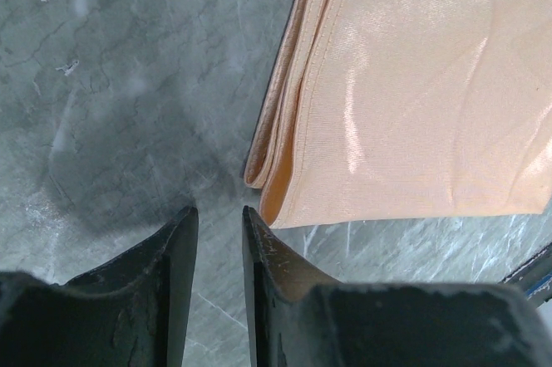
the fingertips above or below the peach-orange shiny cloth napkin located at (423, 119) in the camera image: below
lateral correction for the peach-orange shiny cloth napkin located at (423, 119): right: 4.0 in
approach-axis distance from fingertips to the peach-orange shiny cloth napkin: 2.2 in
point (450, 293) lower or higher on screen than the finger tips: lower
